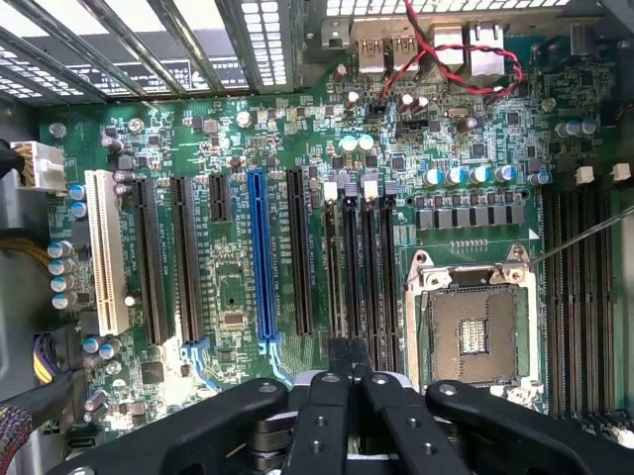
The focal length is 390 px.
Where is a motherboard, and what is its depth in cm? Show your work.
Pixel: (243, 232)
Opposite edges: (64, 256), (544, 227)
Span in the image = √((544 − 64)² + (256 − 227)²) = 481 px
Actual span ≈ 27.1 cm
Depth = focal length × actual span ÷ span in the image = 390 × 27.1 ÷ 481 = 22.0 cm
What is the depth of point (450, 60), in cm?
18.9
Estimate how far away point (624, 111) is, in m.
0.22
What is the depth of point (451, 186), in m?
0.22
